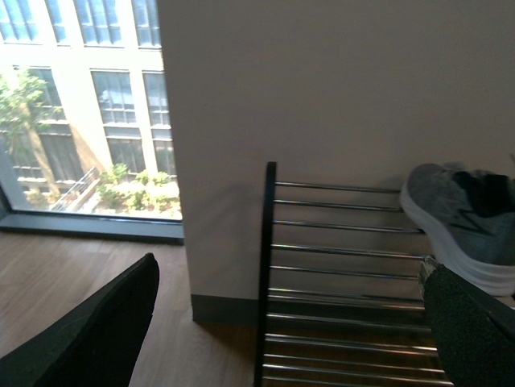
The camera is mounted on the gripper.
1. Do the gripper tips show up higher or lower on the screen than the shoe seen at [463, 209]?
In the image, the gripper tips appear lower than the shoe seen at [463, 209].
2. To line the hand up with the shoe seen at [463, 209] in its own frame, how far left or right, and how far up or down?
It's 22.9 centimeters right and 12.4 centimeters down.
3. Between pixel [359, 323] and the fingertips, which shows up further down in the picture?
Pixel [359, 323] is further down in the picture.
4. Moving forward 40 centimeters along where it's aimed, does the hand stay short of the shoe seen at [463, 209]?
Nope
